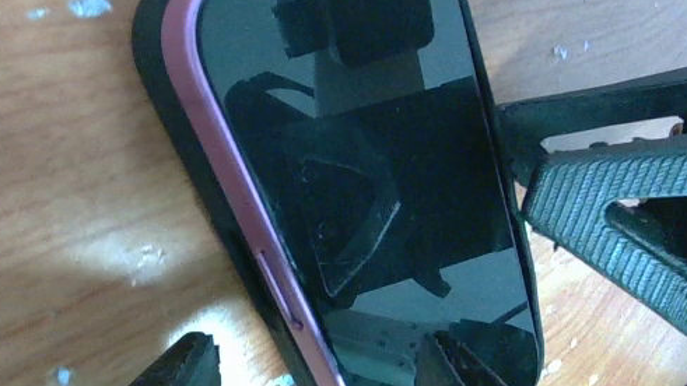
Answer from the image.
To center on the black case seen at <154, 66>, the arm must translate left.
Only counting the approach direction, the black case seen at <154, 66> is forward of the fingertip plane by 0.5 inches.
